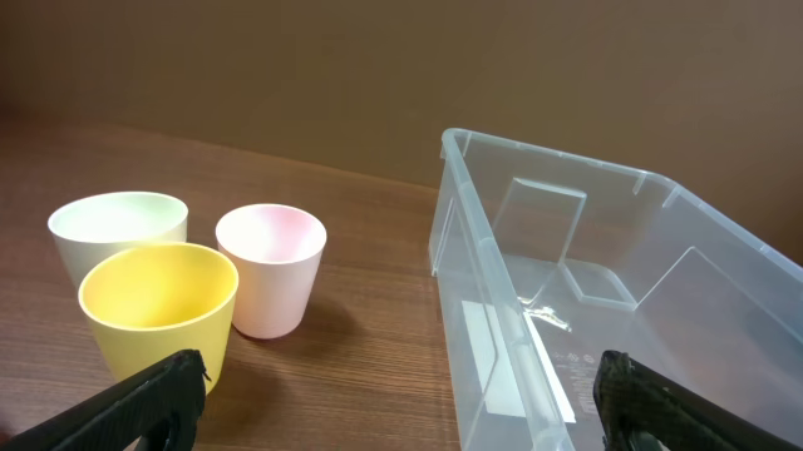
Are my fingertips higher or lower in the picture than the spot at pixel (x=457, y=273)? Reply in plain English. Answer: The fingertips are lower in the picture.
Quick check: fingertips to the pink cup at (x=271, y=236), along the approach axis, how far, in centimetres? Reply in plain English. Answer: In the pointing direction, the distance still to close between the jaws and the pink cup at (x=271, y=236) is 22.1 cm.
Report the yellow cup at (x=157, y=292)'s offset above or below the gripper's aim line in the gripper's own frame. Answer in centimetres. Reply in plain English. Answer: The TCP, moving up or down in the gripper frame to center on the yellow cup at (x=157, y=292), needs to go 7.7 cm down.
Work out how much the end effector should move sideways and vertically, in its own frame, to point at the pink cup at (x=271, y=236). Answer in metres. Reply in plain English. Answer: In the gripper's own frame, pointing the fingers straight at the pink cup at (x=271, y=236) calls for a shift of 0.106 m to the left and 0.080 m down.
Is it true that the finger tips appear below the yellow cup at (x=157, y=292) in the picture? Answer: Yes.
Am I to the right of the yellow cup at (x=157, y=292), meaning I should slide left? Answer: Yes
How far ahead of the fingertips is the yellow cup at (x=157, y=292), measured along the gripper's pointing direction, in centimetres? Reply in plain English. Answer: The forward distance from the fingertips along the tool axis to the yellow cup at (x=157, y=292) is 13.9 cm.
